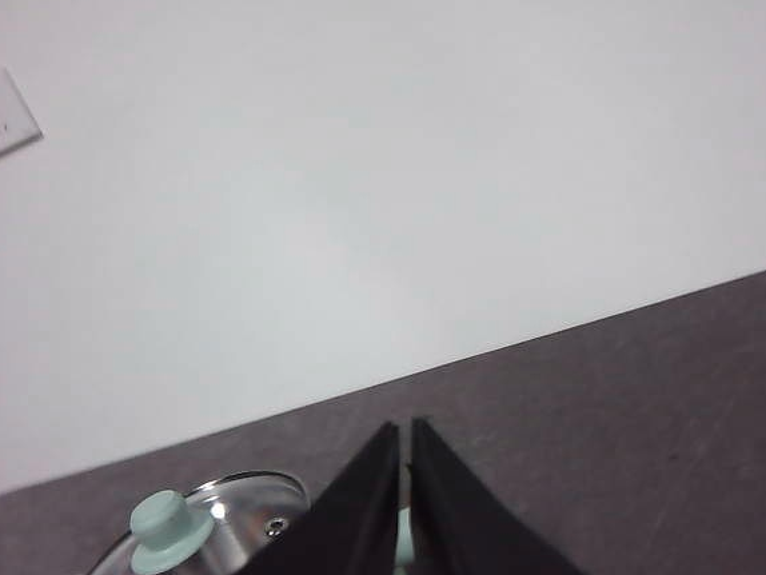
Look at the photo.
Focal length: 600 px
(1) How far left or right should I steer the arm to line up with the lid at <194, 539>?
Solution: left: 12 centimeters
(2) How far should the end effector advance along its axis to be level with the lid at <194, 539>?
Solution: 16 centimeters
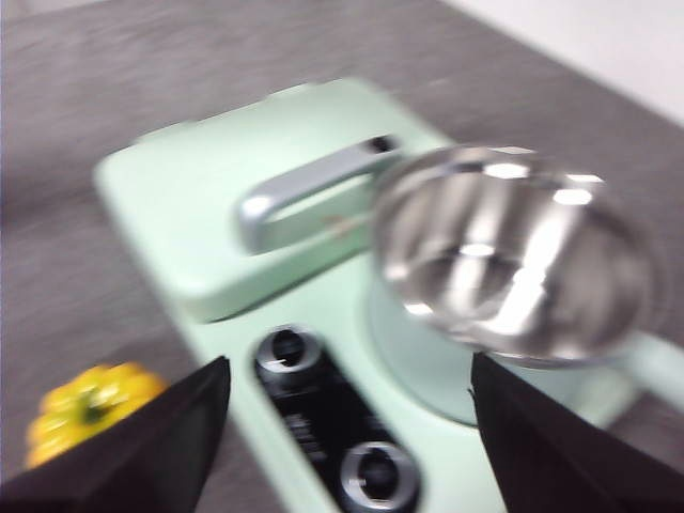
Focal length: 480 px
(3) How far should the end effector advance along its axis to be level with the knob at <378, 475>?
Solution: 9 centimeters
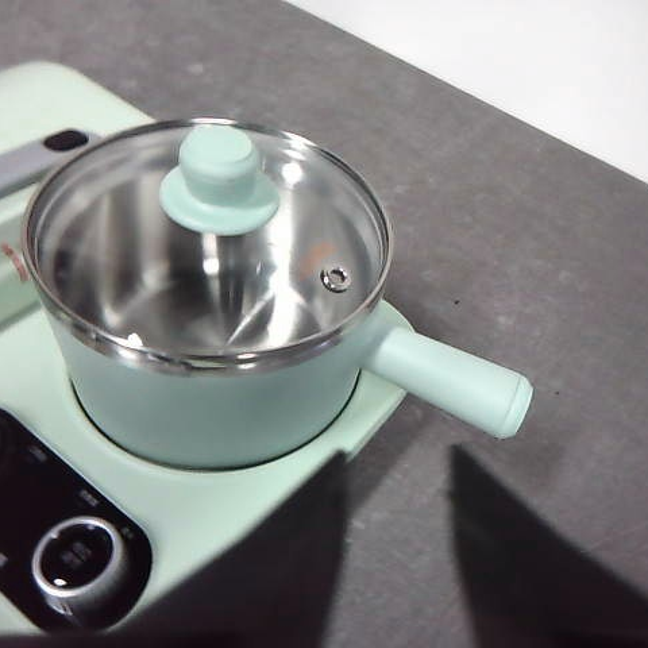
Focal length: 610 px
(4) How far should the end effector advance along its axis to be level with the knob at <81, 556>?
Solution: 9 centimeters
